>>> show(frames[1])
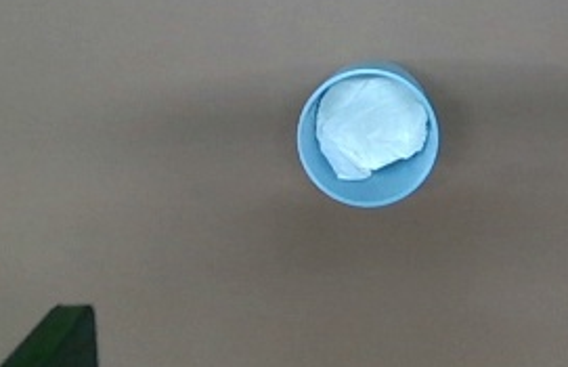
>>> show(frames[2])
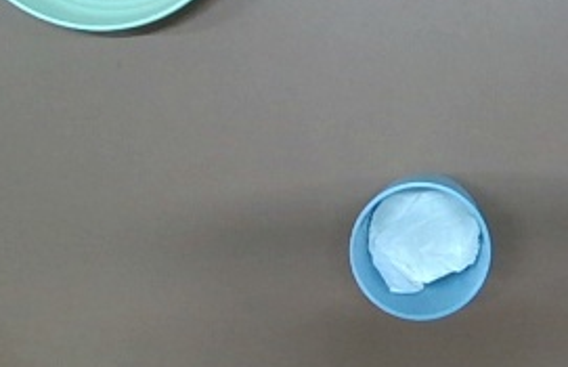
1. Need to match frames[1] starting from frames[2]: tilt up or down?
down
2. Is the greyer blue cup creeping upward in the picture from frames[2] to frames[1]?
yes
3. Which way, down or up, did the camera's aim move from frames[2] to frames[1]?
down
